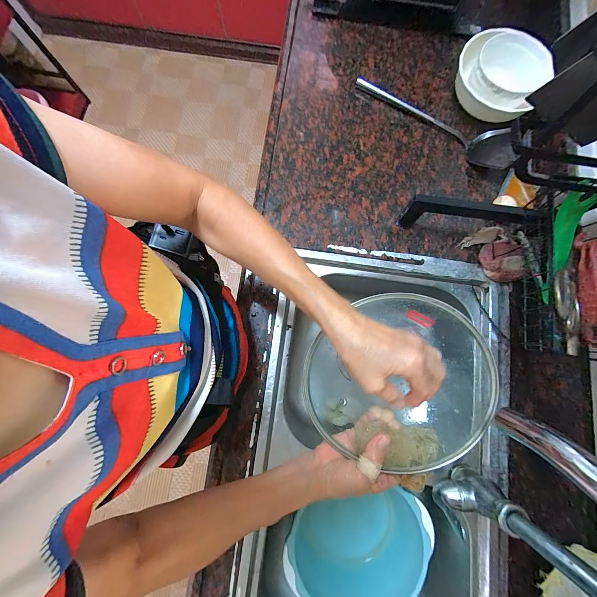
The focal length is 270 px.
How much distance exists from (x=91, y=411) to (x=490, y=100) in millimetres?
798

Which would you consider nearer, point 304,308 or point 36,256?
point 36,256

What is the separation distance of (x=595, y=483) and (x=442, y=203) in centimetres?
41.9

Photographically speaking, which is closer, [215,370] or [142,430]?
[142,430]

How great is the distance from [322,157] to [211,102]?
4.490 feet

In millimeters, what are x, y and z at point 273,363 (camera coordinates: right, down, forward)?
(-48, 122, 510)

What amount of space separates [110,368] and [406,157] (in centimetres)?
63.4

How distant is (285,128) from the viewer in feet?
1.92

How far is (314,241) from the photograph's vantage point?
0.55 meters

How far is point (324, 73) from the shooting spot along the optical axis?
0.61m

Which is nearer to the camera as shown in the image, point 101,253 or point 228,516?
point 101,253

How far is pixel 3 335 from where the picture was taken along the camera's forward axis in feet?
0.47

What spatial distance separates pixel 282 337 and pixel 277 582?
17.98 inches

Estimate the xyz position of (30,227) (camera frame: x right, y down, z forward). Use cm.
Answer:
(-16.1, -4.2, 16.3)

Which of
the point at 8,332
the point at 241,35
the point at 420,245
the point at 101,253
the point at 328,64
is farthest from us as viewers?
the point at 241,35

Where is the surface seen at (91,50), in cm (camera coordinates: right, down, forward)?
(-107.7, -129.3, 141.5)

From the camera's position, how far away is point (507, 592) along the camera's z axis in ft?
1.43

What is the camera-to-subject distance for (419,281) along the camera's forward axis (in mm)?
546

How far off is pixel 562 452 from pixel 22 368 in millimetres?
356

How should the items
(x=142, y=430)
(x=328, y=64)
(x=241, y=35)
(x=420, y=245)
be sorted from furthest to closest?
(x=241, y=35)
(x=328, y=64)
(x=420, y=245)
(x=142, y=430)

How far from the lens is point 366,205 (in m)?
0.56

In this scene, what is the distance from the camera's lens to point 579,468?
187 millimetres

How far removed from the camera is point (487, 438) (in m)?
0.49
